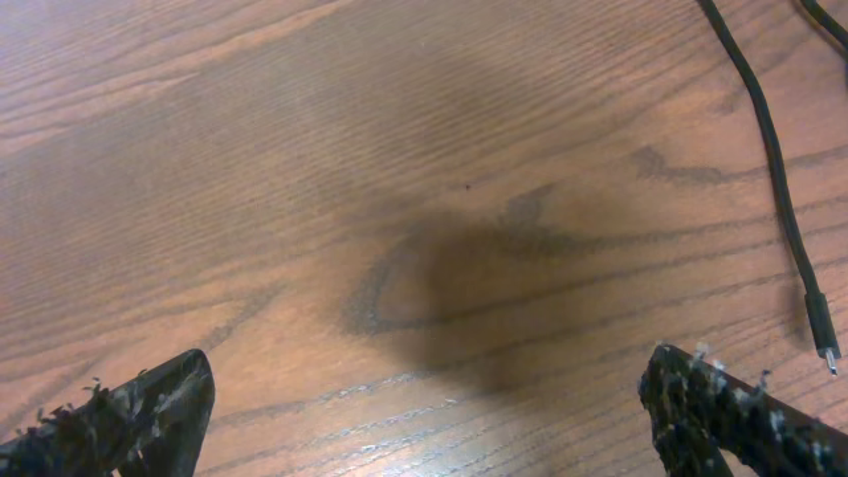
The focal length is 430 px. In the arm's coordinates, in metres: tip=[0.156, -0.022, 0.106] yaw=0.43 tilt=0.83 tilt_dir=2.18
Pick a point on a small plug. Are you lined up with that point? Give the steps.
Small plug: at (823, 330)
Where the gripper would land if lowered vertically: (468, 404)
Gap right in the image ≈ 0.150 m
Gap up in the image ≈ 0.029 m
Image right, in the arm's axes = (cos(yaw), sin(yaw)) = (cos(0.43), sin(0.43)) = (0.909, 0.417)
Image up, in the arm's axes = (-sin(yaw), cos(yaw)) = (-0.417, 0.909)
Move = gap right × image right + gap up × image up = 0.150 × (0.909, 0.417) + 0.029 × (-0.417, 0.909) = (0.124, 0.089) m
New position = tip + move = (0.156, -0.022) + (0.124, 0.089) = (0.280, 0.067) m
Distance to move = √(0.124² + 0.089²) = 0.153 m
Lined up (within 0.02 m)? 0.153 ≥ 0.02, so no
